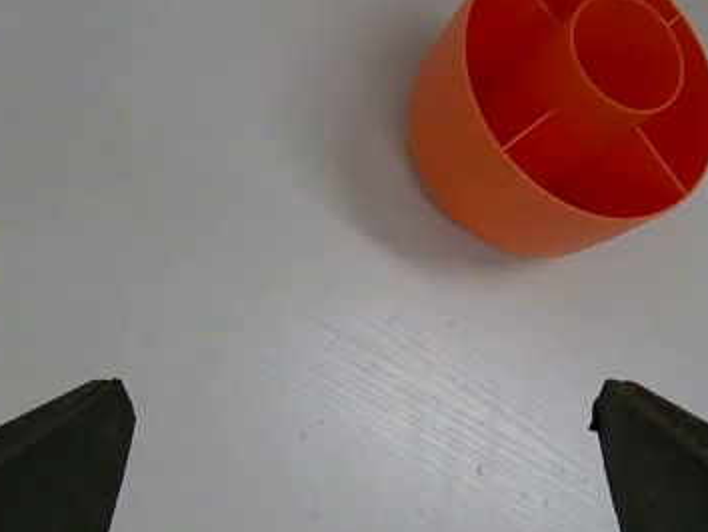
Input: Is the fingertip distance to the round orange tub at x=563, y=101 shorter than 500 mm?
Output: Yes.
